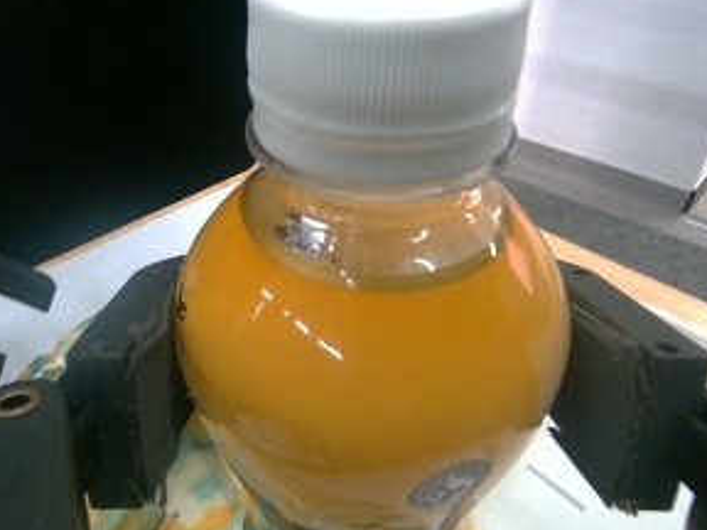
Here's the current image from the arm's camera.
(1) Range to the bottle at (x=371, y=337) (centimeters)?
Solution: Close to 6.4 cm.
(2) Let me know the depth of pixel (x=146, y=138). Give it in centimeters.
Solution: Around 129.1 cm.
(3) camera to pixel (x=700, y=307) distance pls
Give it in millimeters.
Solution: Somewhere near 437 mm.
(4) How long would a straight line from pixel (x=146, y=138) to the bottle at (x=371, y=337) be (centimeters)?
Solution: They're about 137.1 cm apart.
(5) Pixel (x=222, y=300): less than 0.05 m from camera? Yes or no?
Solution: no
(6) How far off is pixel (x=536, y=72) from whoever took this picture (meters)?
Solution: 1.720 m, roughly.
